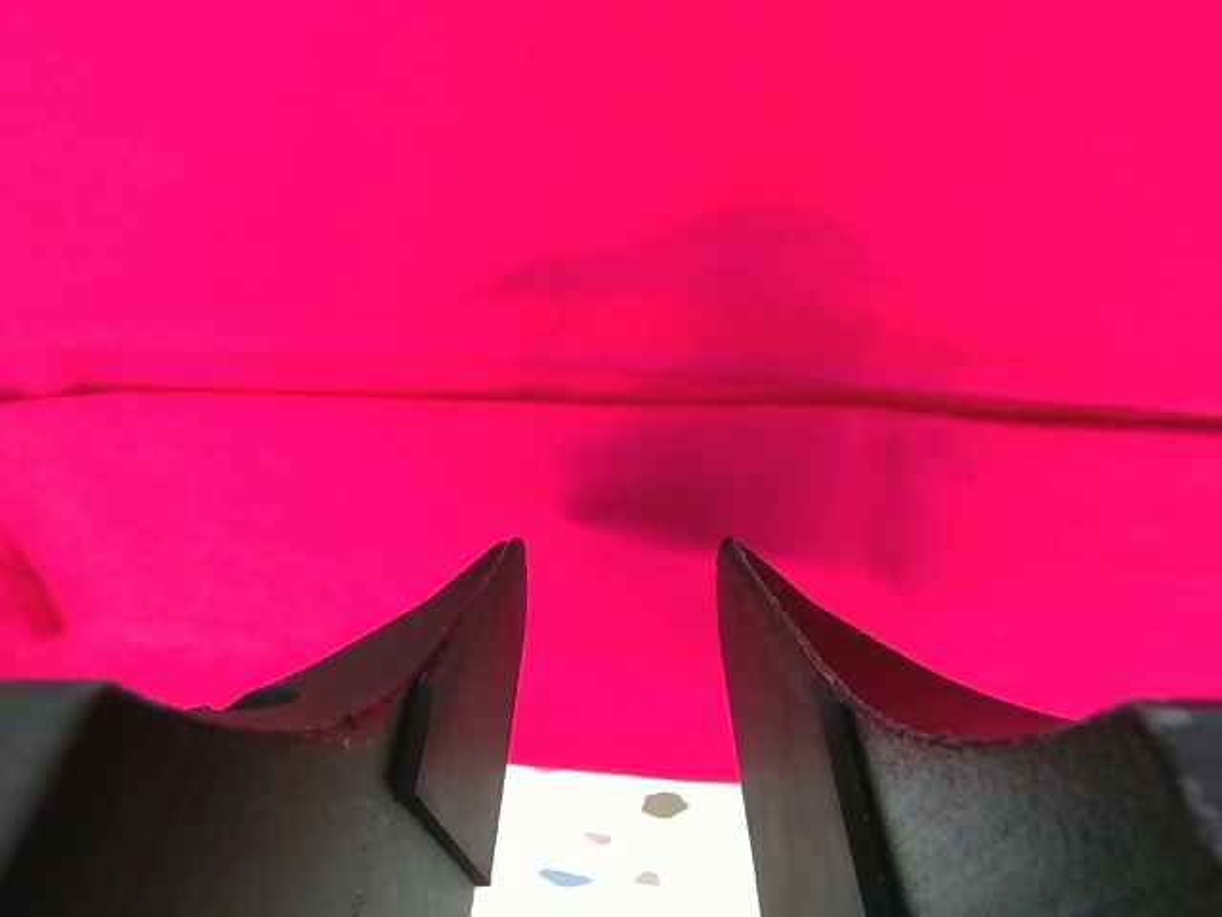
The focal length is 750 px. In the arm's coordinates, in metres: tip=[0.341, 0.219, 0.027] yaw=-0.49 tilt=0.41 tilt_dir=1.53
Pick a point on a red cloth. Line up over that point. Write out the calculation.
Red cloth: pixel (371, 247)
Spot straight below the gripper: (633, 519)
Gap right in the picture: about -0.048 m
Gap up in the picture: about 0.057 m
Picture right, in the arm's axes = (cos(yaw), sin(yaw)) = (cos(-0.49), sin(-0.49)) = (0.882, -0.471)
Picture up, in the arm's axes = (-sin(yaw), cos(yaw)) = (0.471, 0.882)
Move = gap right * picture right + gap up * picture up = -0.048 * (0.882, -0.471) + 0.057 * (0.471, 0.882) = (-0.015, 0.073) m
Target = tip + move = (0.341, 0.219) + (-0.015, 0.073) = (0.326, 0.292) m
Length of the move = sqrt((-0.015)^2 + 0.073^2) = 0.075 m
Lined up before moving (within 0.02 m)? 0.075 >= 0.02, so no
